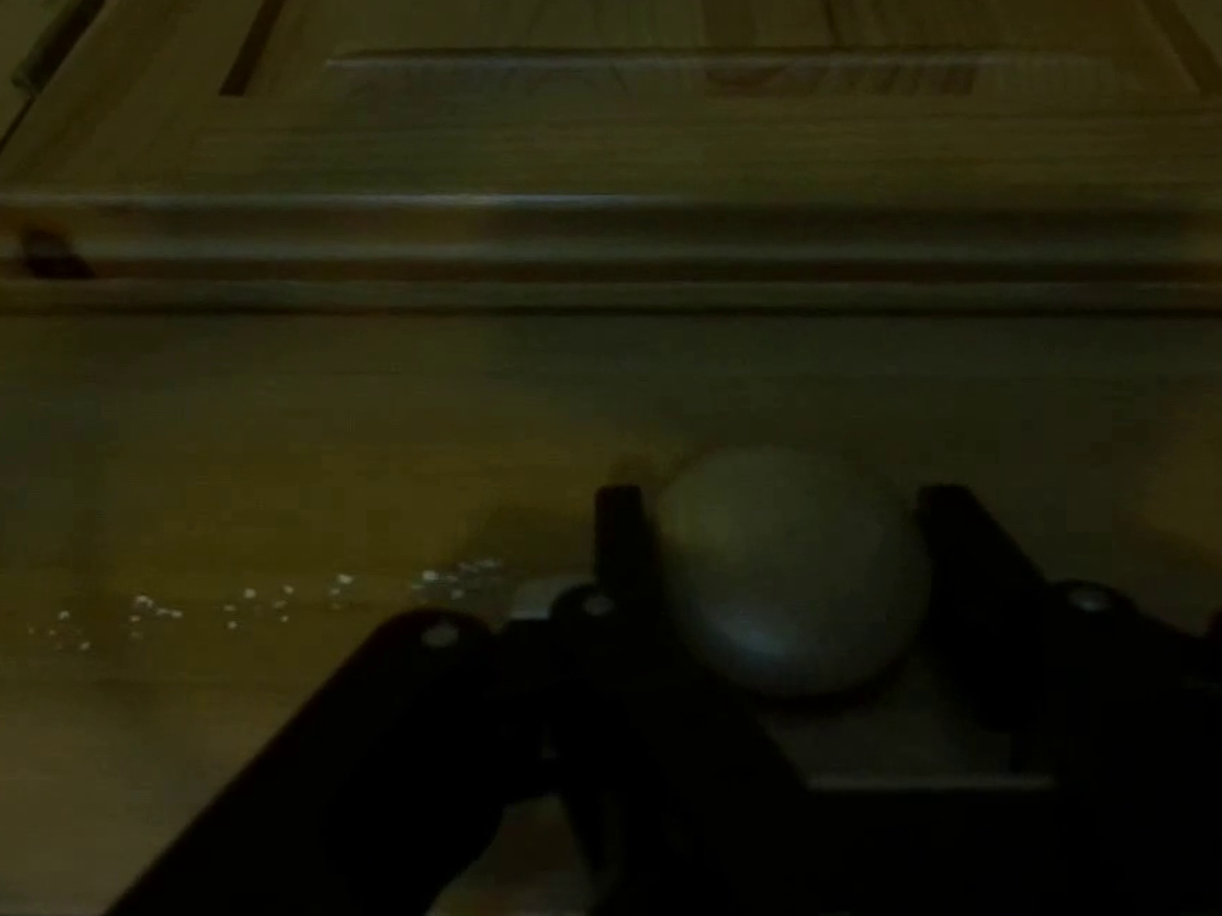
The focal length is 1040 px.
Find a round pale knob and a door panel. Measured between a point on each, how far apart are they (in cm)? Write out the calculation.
Round pale knob: pixel (790, 572), depth ≈ 16.3 cm
Door panel: pixel (707, 134), depth ≈ 27.5 cm
Offset across the image ≈ 9.9 cm
Depth offset = 27.5 - 16.3 = 11.2 cm
Distance = sqrt(offset across the image^2 + depth offset^2) = sqrt(9.9^2 + 11.2^2) = 14.9 cm
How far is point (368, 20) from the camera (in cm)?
31.9
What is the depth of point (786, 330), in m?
0.23
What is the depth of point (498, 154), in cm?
27.0
